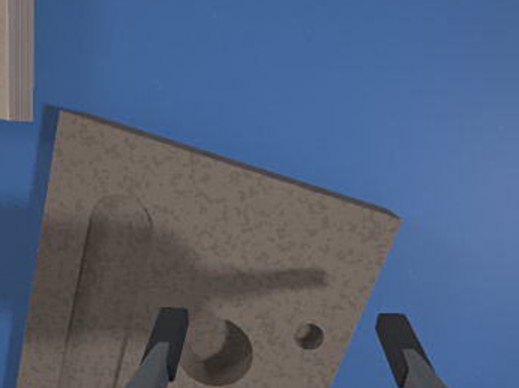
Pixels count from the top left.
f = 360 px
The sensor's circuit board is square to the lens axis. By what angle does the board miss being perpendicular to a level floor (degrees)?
80 degrees.
